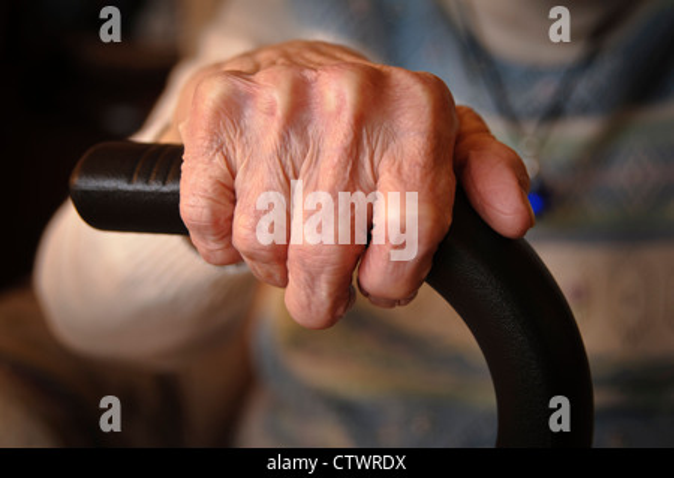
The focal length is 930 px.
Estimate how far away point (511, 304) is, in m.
0.257
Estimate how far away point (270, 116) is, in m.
0.273
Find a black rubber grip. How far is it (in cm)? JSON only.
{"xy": [457, 273], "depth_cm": 26.2}
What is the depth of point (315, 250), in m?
0.264
